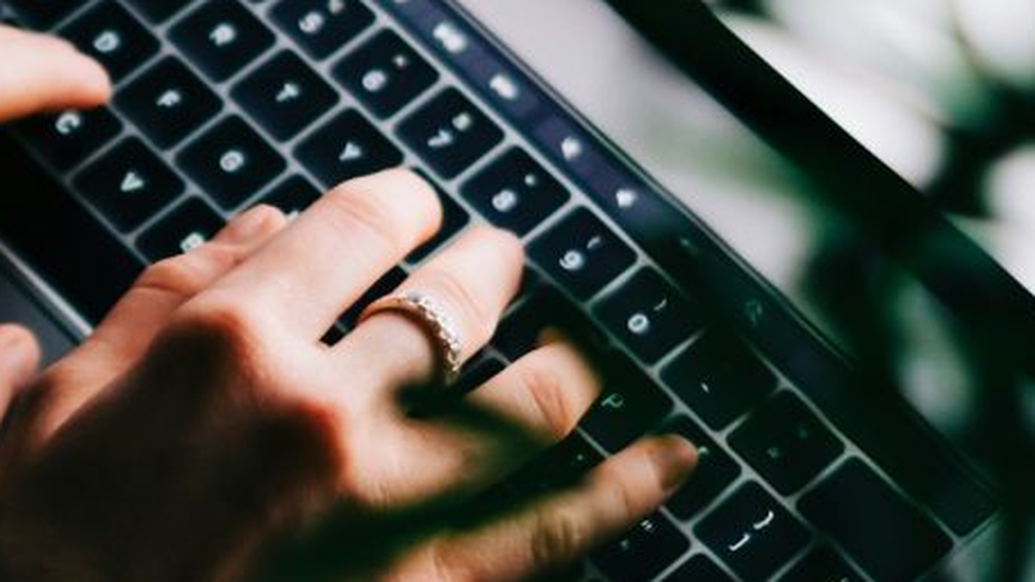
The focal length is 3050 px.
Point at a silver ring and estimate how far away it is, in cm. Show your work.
Location: (431, 326)
Edge pixels: (385, 294), (462, 360)
Apparent span = √((462 - 385)² + (360 - 294)²) = 101 px
Actual span ≈ 2.0 cm
Distance = focal length × actual span / apparent span = 3050 × 2.0 / 101 = 60.4 cm
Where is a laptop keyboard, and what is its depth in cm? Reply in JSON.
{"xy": [330, 101], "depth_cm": 63.9}
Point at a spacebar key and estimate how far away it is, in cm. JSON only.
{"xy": [42, 223], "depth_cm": 64.3}
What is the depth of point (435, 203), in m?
0.621
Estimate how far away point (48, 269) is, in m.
0.640
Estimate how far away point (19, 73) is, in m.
0.636
